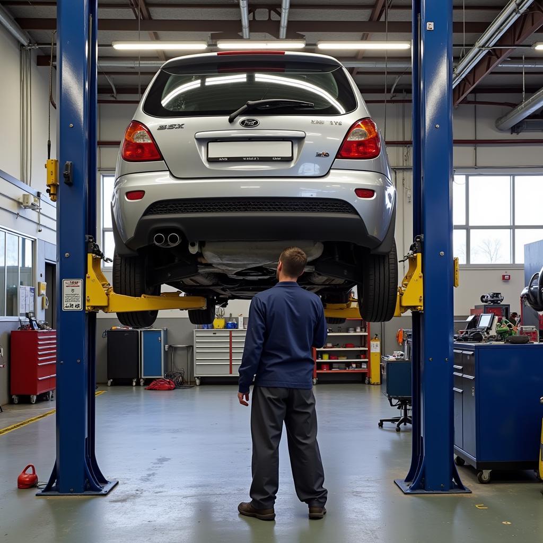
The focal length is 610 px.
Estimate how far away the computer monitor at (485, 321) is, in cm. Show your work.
Opposite edges: (477, 323), (495, 323)
True span ≈ 17.5 cm
Apparent span = 495 - 477 = 18 px
Distance from the camera = focal length · true span / apparent span = 610 · 17.5 / 18 = 593.1 cm
